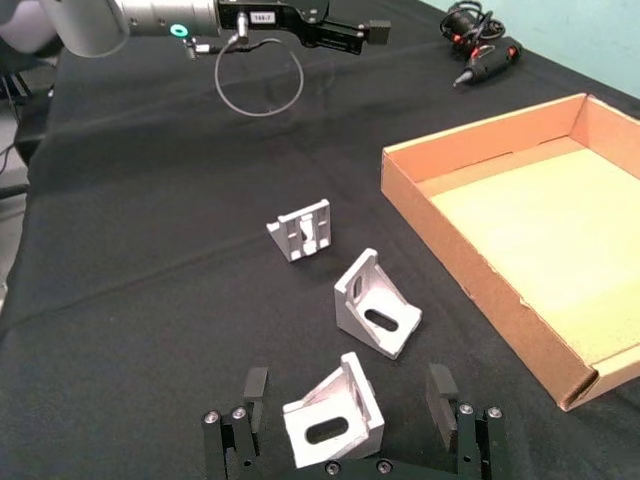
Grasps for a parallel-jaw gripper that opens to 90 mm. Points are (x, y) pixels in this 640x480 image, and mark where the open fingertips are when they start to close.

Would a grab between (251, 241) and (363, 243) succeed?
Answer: Yes

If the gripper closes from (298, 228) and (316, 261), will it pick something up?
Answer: Yes

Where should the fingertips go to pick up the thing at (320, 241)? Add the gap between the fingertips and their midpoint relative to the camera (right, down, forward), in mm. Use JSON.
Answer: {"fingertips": [[262, 254], [350, 231]], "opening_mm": 64, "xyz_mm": [-8, 1, 272]}

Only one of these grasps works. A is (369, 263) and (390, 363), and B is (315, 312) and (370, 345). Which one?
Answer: A

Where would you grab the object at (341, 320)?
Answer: [[341, 347], [396, 273]]

